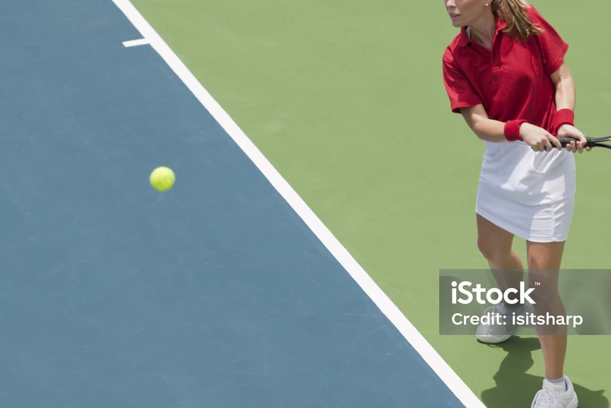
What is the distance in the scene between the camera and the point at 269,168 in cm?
1743

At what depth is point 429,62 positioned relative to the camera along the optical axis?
65.7 feet

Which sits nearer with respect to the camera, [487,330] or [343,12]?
[487,330]

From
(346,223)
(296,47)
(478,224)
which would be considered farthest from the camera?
(296,47)

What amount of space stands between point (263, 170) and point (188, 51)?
3.17 metres

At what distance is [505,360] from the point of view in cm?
1421

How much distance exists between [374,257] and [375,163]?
79.5 inches

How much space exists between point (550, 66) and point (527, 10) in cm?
35

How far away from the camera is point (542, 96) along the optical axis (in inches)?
485

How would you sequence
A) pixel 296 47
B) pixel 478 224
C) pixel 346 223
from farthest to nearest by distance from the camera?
pixel 296 47, pixel 346 223, pixel 478 224

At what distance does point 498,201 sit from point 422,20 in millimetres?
8387

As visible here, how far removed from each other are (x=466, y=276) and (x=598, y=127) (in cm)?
313

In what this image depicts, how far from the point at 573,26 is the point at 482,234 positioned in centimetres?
770

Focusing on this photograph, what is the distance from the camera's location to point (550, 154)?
12279 mm

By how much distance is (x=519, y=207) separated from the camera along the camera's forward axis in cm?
1259

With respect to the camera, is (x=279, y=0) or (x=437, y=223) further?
(x=279, y=0)

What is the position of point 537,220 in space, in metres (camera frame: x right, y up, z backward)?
(1.16, -0.08, -12.42)

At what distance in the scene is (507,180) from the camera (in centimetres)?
1259

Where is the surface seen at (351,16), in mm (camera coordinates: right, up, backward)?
(392, 1597, -21256)

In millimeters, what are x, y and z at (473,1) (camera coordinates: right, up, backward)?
(798, 961, -11829)

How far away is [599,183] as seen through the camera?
1705 centimetres

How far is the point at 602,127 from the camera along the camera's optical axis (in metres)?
18.2

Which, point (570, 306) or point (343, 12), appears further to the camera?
point (343, 12)
